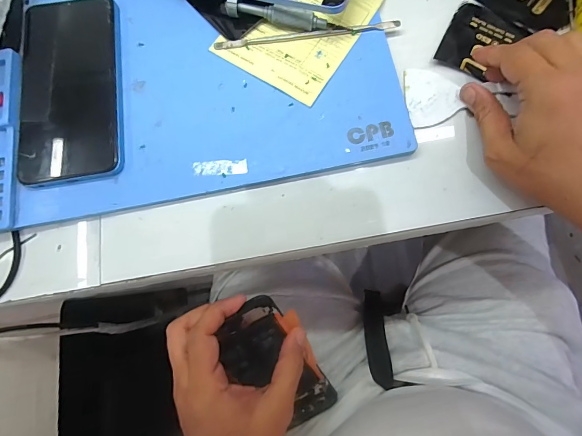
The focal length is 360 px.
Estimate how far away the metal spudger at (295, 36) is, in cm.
31.2
